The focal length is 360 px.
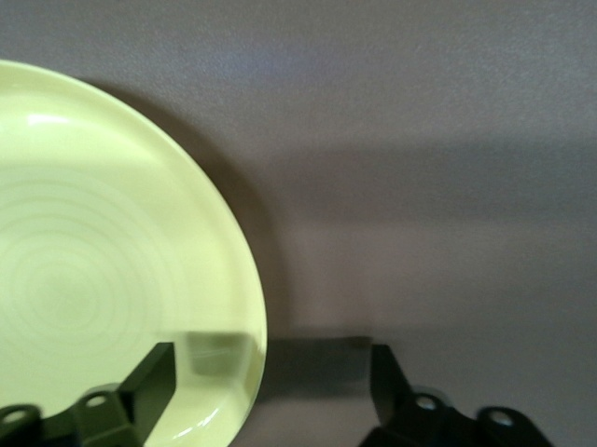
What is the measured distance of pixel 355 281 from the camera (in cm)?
14.5

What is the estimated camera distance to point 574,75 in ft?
0.399

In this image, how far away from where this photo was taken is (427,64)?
0.124 m

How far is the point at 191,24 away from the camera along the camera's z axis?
0.411 ft

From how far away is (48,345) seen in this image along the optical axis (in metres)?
0.156

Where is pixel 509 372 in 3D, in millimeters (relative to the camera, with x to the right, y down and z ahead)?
(88, 62, 150)

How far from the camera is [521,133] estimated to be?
127 millimetres

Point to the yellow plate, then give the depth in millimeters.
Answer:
(104, 280), 147 millimeters

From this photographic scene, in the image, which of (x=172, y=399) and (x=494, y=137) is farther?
(x=172, y=399)

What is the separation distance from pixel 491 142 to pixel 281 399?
0.136 meters

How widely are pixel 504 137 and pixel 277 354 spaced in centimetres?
12.3

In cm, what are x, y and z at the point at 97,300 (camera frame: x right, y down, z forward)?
(-8.5, 3.2, 15.0)

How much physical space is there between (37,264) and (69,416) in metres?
0.072

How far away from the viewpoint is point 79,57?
130mm

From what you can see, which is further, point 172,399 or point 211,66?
point 172,399

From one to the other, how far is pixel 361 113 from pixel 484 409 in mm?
102

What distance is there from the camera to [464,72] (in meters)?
0.124
